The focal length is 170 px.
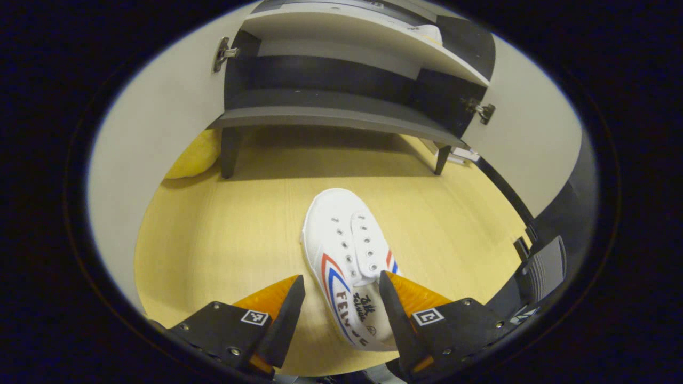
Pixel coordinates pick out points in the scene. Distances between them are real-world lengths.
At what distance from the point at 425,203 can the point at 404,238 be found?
0.108m

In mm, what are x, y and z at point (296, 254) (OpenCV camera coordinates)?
(-52, 79, 181)

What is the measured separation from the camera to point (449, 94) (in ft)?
0.941

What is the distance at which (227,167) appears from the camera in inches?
8.87

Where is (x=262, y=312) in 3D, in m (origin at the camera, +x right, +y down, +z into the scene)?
(-0.048, 0.081, 0.070)

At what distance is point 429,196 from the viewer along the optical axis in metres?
0.313

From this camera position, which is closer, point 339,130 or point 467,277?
point 467,277

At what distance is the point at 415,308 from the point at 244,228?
0.205 metres

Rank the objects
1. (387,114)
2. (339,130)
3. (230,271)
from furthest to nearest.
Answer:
(339,130)
(387,114)
(230,271)

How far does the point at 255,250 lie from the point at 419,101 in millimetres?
547

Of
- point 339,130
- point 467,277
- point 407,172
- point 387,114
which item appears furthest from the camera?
point 339,130

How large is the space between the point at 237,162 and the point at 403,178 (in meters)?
0.331

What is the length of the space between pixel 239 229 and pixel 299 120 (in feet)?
0.553

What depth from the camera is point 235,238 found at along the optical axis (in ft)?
0.567

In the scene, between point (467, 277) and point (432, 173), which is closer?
point (467, 277)

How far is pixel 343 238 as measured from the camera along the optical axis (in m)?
0.166

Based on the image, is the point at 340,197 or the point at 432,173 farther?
the point at 432,173

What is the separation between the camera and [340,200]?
0.209 metres

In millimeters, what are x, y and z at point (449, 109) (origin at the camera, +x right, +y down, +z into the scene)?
(263, -235, 305)

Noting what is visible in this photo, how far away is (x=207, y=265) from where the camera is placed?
0.438ft

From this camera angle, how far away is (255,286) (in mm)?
139

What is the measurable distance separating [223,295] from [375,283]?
0.535ft

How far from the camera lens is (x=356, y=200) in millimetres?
220
